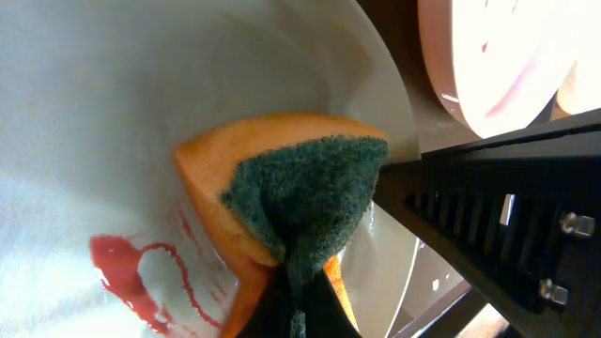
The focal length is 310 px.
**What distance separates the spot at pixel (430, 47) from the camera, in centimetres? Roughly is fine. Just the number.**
12

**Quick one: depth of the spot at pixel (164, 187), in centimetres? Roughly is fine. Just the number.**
9

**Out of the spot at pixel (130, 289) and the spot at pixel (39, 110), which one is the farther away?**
spot at pixel (130, 289)

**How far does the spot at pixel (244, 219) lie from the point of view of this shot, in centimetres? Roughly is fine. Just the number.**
8

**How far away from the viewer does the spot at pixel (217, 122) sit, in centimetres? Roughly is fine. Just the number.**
9

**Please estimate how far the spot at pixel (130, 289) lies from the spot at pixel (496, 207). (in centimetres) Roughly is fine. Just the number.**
11

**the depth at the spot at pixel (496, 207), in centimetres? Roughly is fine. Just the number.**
8

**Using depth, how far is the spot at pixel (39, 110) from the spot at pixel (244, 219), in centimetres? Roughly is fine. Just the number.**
5

